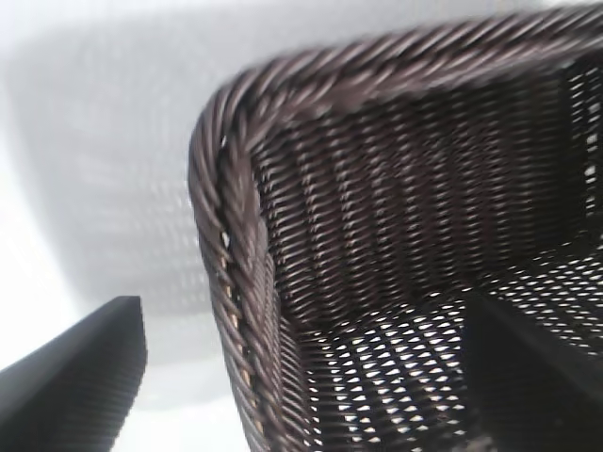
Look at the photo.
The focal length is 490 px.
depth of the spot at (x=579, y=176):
33 centimetres
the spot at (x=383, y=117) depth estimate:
29 centimetres
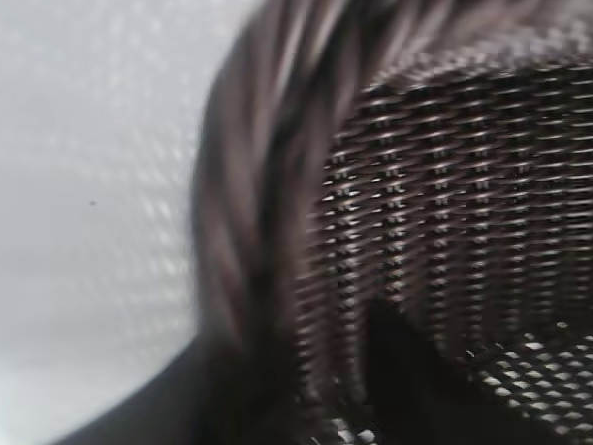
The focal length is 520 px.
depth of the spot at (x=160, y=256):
19 centimetres
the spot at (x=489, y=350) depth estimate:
23 centimetres
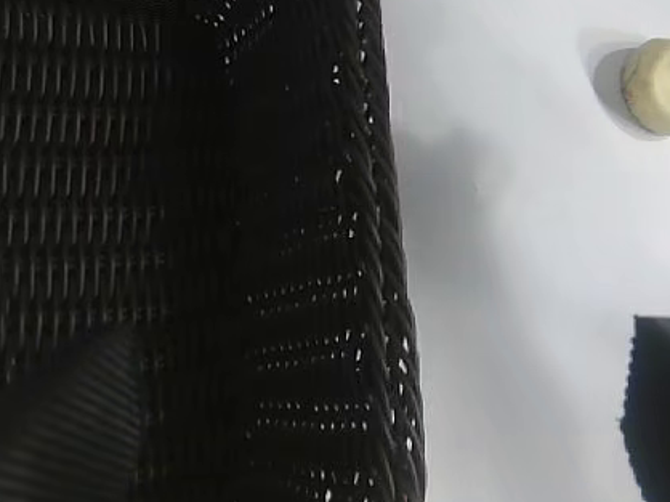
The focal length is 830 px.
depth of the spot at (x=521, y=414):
44 centimetres
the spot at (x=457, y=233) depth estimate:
45 centimetres
